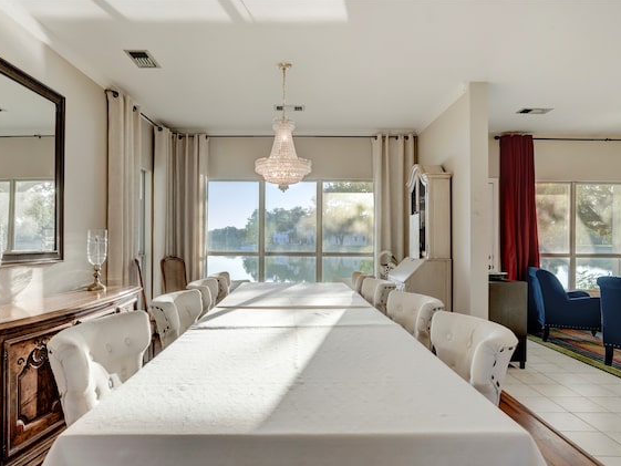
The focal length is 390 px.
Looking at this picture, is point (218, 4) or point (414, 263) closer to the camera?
point (218, 4)

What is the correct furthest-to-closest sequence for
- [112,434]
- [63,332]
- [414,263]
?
[414,263], [63,332], [112,434]

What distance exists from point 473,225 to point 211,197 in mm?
3827

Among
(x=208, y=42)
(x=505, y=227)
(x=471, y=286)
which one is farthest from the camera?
(x=505, y=227)

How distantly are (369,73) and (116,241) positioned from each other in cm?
302

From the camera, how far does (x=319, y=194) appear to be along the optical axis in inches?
240

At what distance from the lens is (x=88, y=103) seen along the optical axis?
3.69 meters

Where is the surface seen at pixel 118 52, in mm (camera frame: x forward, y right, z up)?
(3306, -1633, 1538)

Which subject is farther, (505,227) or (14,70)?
(505,227)

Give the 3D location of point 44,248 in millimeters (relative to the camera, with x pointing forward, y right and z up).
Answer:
(2997, -2056, -120)

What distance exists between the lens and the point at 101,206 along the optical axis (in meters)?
3.91

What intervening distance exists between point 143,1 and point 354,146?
154 inches

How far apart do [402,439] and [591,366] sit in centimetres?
406

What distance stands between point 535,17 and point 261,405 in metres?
3.17

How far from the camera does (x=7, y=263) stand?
2556 millimetres

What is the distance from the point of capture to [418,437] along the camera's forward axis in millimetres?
851

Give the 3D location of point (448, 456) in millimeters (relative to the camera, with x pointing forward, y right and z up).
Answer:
(838, 296, -478)

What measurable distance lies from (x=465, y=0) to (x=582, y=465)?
2.89 metres

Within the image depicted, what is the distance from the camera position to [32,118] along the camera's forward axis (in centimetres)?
286

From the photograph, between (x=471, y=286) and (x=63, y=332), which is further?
(x=471, y=286)

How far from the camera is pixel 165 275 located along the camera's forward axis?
5.39m

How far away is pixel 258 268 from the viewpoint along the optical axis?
605 centimetres

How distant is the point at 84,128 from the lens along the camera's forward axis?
362cm
